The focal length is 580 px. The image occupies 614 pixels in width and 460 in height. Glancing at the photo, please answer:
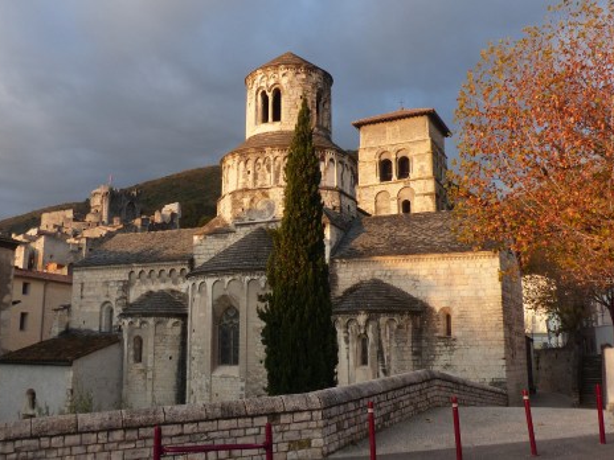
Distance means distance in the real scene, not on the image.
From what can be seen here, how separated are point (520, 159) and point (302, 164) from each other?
277 inches

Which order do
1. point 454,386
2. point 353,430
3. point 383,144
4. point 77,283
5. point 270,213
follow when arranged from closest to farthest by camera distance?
1. point 353,430
2. point 454,386
3. point 270,213
4. point 77,283
5. point 383,144

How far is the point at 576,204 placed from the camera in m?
13.8

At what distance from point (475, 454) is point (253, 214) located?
1741 cm

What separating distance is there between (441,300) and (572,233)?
7.76m

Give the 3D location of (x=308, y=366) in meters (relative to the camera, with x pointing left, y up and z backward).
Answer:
(-0.05, -4.06, -17.11)

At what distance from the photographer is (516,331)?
2336 cm

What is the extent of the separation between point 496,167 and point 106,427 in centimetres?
1152

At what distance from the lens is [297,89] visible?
28.0 meters

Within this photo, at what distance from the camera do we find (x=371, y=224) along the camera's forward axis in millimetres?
25423

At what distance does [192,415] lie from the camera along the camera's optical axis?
8.34 m

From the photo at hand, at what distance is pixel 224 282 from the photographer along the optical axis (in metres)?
22.1

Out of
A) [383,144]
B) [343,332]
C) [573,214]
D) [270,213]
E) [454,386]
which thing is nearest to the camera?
[573,214]

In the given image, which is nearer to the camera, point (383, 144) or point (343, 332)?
point (343, 332)

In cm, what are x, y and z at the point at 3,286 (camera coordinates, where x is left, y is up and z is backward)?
(1550, -287, -2856)

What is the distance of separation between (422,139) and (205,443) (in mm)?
39256

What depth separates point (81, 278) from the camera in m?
29.9

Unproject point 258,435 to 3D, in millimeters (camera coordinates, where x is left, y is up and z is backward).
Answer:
(741, -3147, -8777)

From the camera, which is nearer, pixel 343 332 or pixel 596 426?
pixel 596 426

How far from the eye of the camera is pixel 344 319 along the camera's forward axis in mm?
20941

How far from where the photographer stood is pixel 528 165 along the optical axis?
14.5 metres

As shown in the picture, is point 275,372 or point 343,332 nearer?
point 275,372

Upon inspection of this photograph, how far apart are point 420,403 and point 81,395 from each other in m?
16.1
